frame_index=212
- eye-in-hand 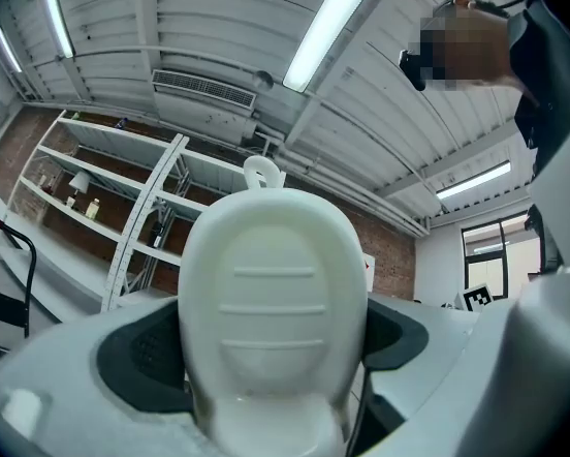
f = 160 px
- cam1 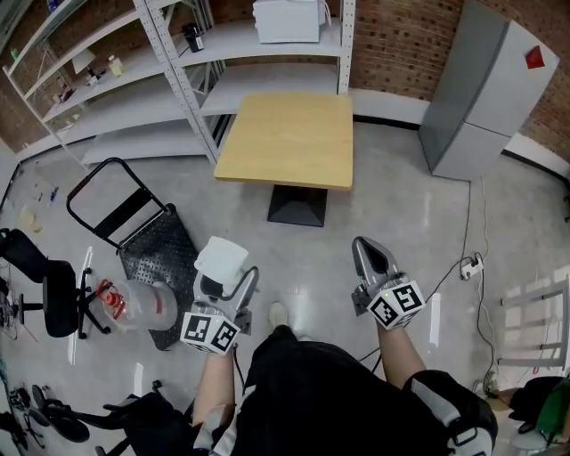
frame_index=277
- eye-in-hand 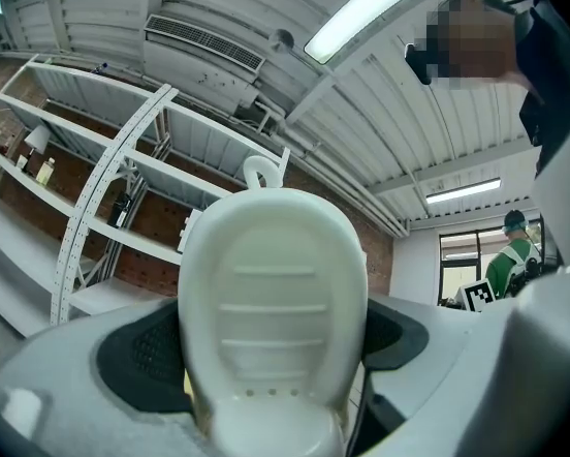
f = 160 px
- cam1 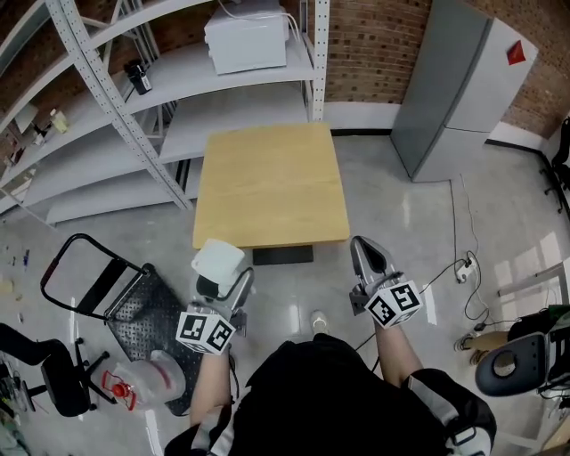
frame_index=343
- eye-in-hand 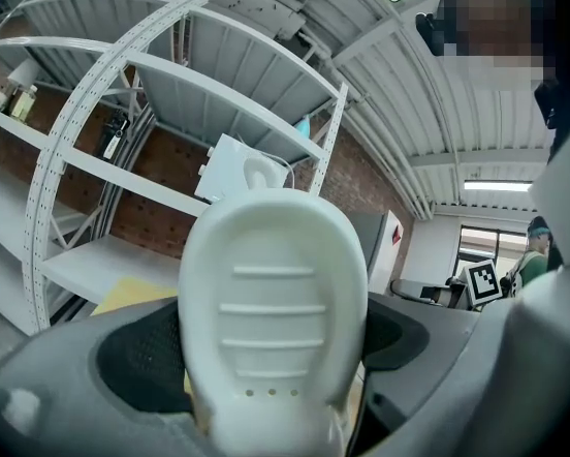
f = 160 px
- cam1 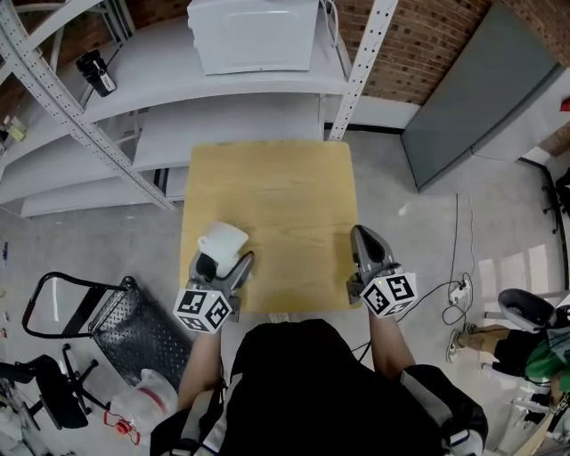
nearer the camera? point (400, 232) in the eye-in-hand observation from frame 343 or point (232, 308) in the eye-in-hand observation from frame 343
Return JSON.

{"answer": "point (232, 308) in the eye-in-hand observation from frame 343"}

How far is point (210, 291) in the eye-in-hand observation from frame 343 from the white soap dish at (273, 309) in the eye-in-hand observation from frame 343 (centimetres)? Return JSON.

{"answer_cm": 3.5}

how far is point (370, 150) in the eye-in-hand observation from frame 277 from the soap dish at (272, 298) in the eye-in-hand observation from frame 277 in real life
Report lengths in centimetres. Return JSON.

{"answer_cm": 240.3}

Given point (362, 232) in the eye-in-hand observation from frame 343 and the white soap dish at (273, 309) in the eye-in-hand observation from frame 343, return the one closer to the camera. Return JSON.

{"answer": "white soap dish at (273, 309) in the eye-in-hand observation from frame 343"}

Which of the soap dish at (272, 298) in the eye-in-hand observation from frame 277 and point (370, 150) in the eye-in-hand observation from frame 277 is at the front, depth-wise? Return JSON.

{"answer": "soap dish at (272, 298) in the eye-in-hand observation from frame 277"}

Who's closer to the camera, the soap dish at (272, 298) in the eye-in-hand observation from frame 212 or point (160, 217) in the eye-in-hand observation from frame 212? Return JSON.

{"answer": "soap dish at (272, 298) in the eye-in-hand observation from frame 212"}

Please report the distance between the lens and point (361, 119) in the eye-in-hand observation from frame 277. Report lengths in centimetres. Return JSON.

{"answer_cm": 147.9}

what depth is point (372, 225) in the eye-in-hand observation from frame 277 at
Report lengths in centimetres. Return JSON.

{"answer_cm": 305.7}

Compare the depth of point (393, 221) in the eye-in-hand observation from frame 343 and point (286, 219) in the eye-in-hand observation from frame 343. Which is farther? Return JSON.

{"answer": "point (393, 221) in the eye-in-hand observation from frame 343"}

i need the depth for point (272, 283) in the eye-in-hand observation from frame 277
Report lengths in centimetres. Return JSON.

{"answer_cm": 8.0}

